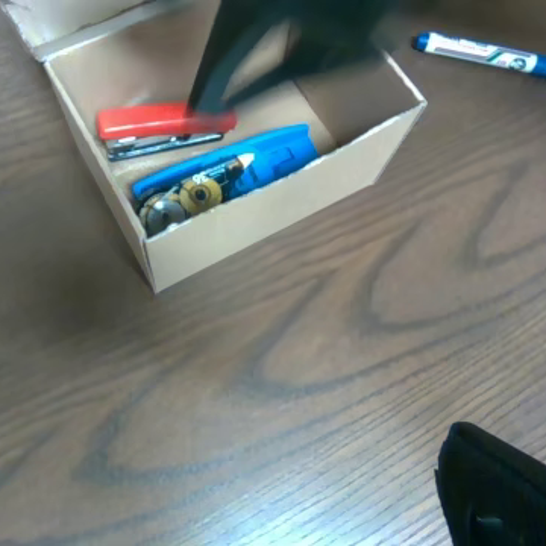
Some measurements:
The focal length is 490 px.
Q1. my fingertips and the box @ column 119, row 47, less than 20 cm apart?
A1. No

